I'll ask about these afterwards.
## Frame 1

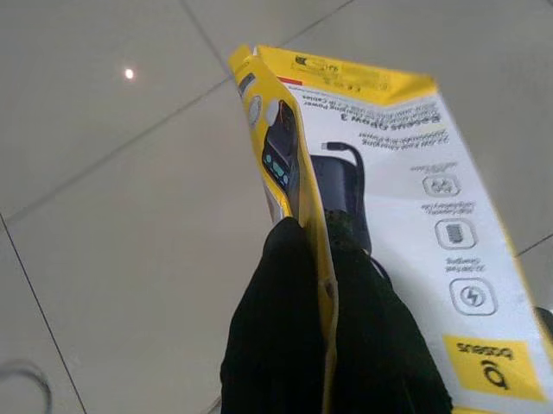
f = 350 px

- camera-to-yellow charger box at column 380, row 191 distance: 134mm
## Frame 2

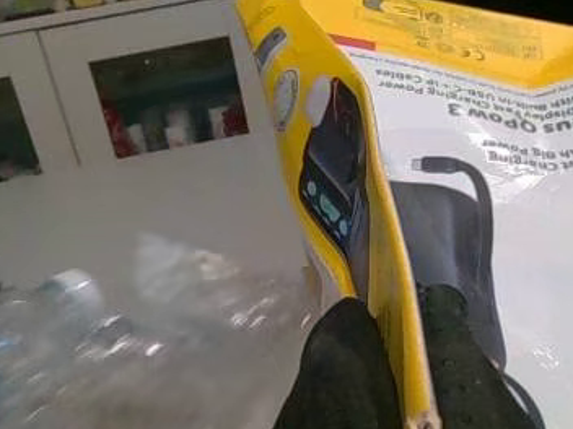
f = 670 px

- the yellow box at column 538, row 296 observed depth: 129mm
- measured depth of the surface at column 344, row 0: 189mm
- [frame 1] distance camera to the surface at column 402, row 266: 116mm
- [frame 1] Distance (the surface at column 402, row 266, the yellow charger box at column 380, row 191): 32mm
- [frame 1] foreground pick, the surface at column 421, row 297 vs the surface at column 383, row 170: the surface at column 421, row 297
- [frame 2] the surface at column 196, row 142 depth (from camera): 1276mm
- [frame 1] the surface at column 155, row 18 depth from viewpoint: 816mm
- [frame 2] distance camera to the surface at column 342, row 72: 127mm
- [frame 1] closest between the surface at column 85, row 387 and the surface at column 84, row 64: the surface at column 85, row 387
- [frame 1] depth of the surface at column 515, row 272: 105mm
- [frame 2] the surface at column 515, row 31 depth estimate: 192mm
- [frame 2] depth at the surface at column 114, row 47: 1135mm
